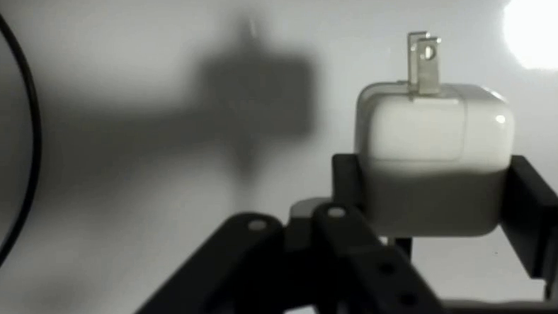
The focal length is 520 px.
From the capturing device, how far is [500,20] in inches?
9.56

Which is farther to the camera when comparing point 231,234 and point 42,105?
point 42,105

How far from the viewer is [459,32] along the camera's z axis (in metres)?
0.24

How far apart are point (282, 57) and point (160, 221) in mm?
103

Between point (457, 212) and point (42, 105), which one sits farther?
point (42, 105)

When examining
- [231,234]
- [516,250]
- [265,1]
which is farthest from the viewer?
[265,1]

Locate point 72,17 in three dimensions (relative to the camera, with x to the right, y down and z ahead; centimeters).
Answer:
(-9.1, -6.2, 24.1)

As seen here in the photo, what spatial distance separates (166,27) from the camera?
0.24 metres

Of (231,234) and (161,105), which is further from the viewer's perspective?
(161,105)

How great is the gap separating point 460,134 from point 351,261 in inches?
2.60

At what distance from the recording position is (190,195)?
26.7cm

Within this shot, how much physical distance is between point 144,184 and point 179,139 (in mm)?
28

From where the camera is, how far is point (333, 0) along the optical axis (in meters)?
0.24

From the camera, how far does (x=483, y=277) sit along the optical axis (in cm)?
28.1

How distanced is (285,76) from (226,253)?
0.15m

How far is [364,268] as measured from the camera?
9.6 centimetres

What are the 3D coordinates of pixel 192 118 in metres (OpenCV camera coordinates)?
(-0.041, -0.019, 0.255)

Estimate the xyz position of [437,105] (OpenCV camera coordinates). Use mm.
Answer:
(45, -14, 143)

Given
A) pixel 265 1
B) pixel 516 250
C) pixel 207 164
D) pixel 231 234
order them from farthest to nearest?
pixel 207 164, pixel 265 1, pixel 516 250, pixel 231 234

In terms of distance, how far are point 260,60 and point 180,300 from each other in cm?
16.6

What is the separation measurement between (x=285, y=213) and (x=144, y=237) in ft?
0.23

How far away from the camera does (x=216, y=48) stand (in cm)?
24.5

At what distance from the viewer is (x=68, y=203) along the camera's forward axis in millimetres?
266
